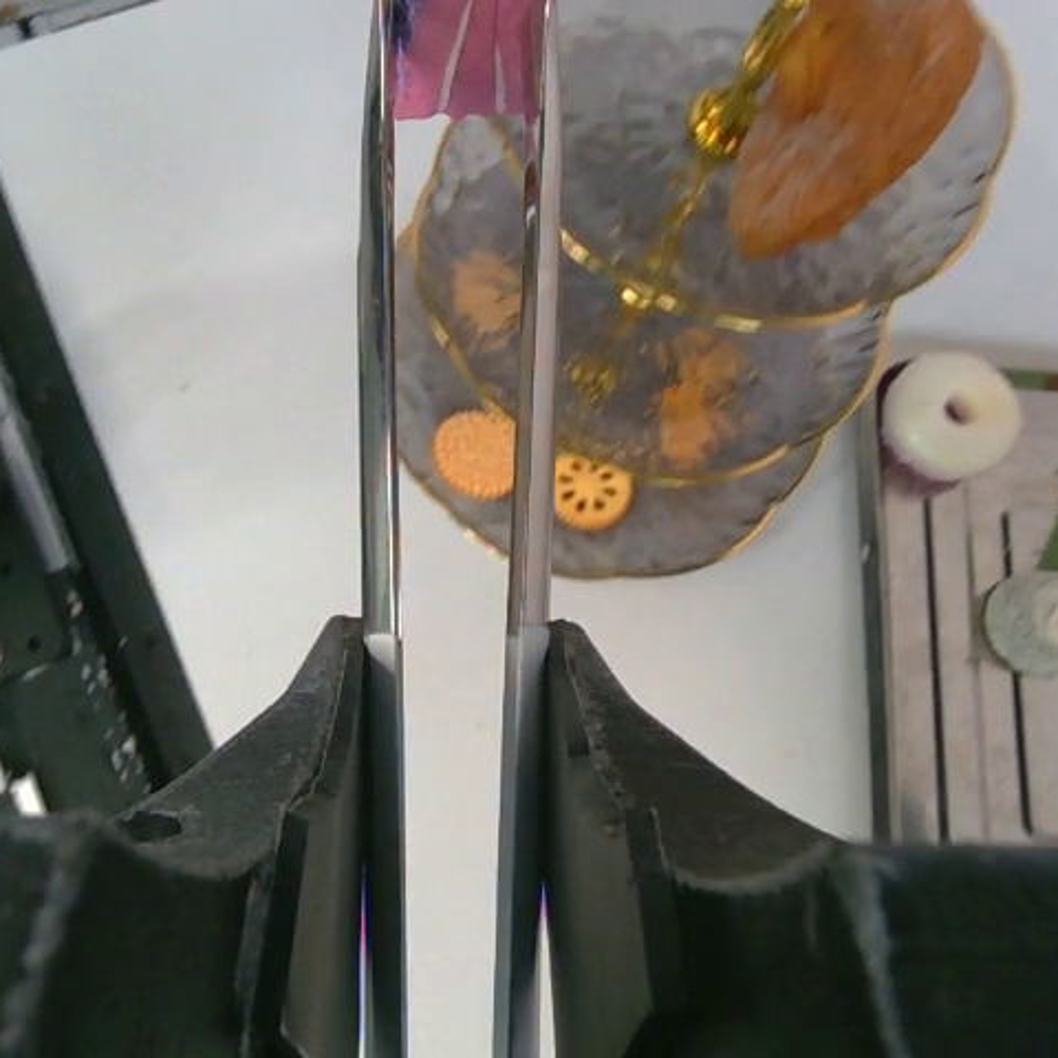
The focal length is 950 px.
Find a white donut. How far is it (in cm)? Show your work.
Location: (951, 402)
Endpoints: (882, 417), (1021, 417)
Size in pixels = 1021 − 882 = 139 px
Real size ≈ 6.9 cm
Distance = focal length × real size ÷ size in pixels = 950 × 6.9 ÷ 139 = 47.2 cm
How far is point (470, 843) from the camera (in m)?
0.46
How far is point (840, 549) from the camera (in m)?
0.50
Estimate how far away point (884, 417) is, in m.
0.51
